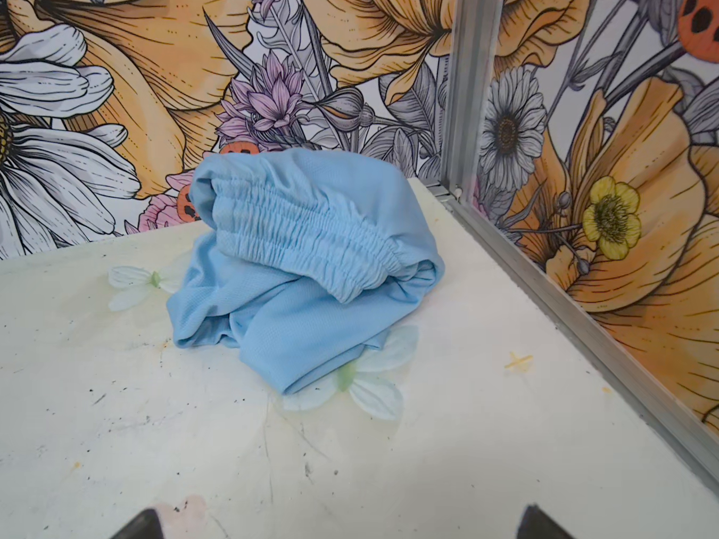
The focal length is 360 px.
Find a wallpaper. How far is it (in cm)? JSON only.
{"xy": [670, 154], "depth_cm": 24.9}
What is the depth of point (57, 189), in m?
0.433
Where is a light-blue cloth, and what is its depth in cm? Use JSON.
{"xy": [315, 264], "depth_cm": 22.7}
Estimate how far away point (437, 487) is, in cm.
20.2
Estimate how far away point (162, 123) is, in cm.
41.4
